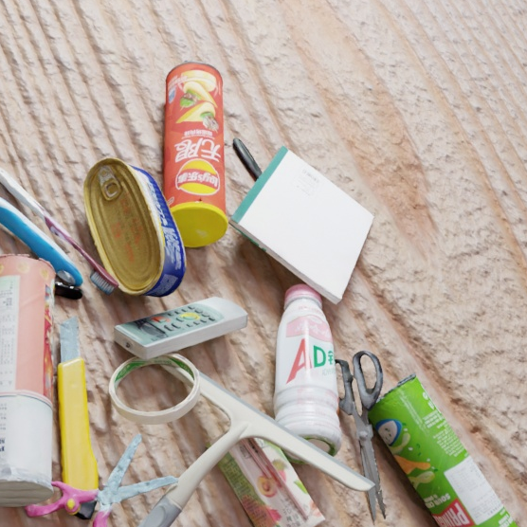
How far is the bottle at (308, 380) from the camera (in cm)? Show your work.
Edge pixels: (296, 284), (310, 443)
Actual size across the line of sight ≈ 16.6 cm
Size in pixels = √((310 − 296)² + (443 − 284)²) = 160 px
Focal length ≈ 870 px
Depth = focal length × actual size ÷ size in pixels = 870 × 16.6 ÷ 160 = 90.3 cm
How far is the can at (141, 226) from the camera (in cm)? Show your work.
Edge pixels: (104, 158), (163, 296)
Actual size across the line of sight ≈ 15.2 cm
Size in pixels = √((163 − 104)² + (296 − 158)²) = 150 px
Depth = focal length × actual size ÷ size in pixels = 870 × 15.2 ÷ 150 = 88.2 cm
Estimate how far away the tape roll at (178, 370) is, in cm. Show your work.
Edge pixels: (108, 389), (199, 389)
Actual size across the line of sight ≈ 8.6 cm
Size in pixels = 199 − 108 = 91 px
Depth = focal length × actual size ÷ size in pixels = 870 × 8.6 ÷ 91 = 82.2 cm
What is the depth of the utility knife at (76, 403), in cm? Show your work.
Edge pixels: (67, 319), (82, 489)
Actual size across the line of sight ≈ 15.7 cm
Size in pixels = √((82 − 67)² + (489 − 319)²) = 171 px
Depth = focal length × actual size ÷ size in pixels = 870 × 15.7 ÷ 171 = 79.9 cm
